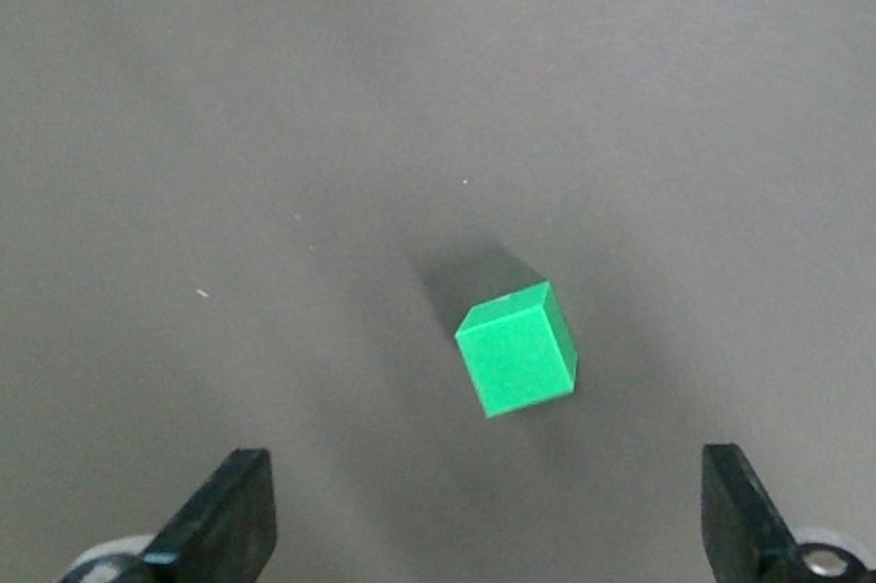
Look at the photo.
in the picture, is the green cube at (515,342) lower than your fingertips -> no
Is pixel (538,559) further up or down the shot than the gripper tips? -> down
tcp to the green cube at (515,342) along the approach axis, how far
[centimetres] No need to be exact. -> 11 centimetres
